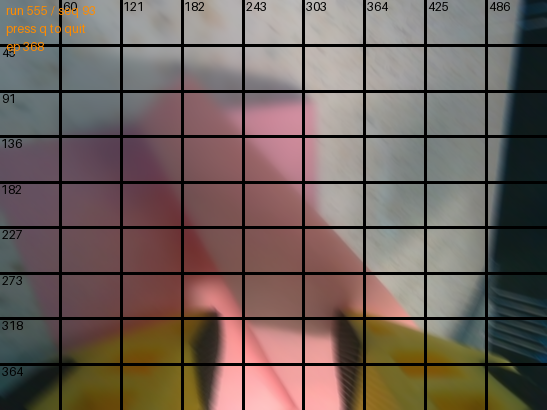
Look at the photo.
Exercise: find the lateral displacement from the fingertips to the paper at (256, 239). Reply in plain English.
Around 0.6 cm to the left.
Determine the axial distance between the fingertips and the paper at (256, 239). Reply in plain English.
Around 1.1 cm forward.
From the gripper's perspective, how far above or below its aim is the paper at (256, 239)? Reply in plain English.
Estimate: 2.2 cm up.
